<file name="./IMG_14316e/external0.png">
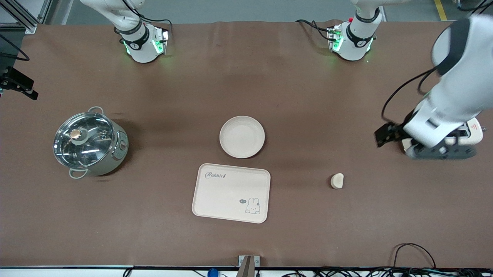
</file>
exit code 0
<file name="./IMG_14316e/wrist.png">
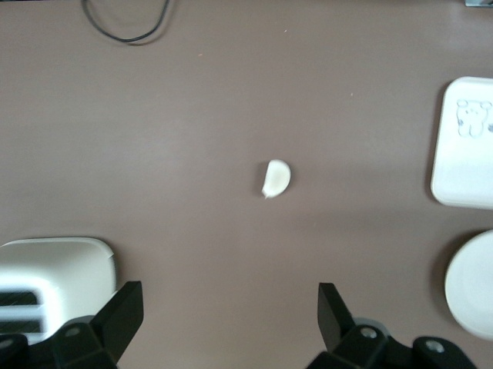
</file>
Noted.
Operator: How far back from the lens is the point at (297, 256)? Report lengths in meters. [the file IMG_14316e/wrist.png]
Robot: Around 0.556 meters
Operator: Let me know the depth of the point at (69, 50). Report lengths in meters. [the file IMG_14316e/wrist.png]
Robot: Around 0.533 meters
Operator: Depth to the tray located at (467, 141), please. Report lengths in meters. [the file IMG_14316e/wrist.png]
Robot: Around 0.526 meters
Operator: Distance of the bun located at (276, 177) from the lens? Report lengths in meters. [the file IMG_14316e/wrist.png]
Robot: Around 0.533 meters
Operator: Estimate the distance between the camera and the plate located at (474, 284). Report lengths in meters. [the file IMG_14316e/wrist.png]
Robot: Around 0.550 meters
